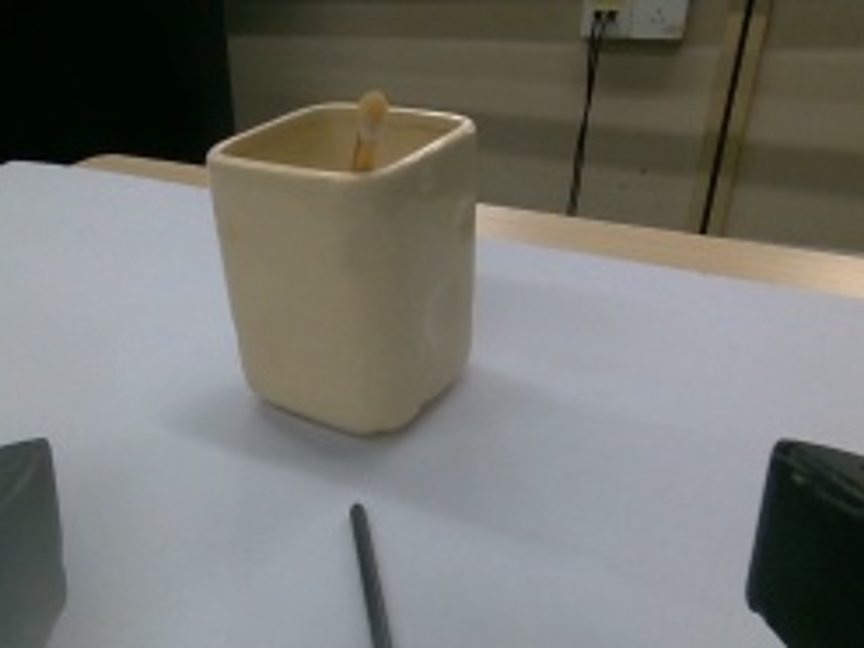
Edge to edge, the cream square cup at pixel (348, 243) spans 10 cm.
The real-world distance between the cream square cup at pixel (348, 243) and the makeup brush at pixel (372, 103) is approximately 5 cm.
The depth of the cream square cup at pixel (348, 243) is 26 cm.
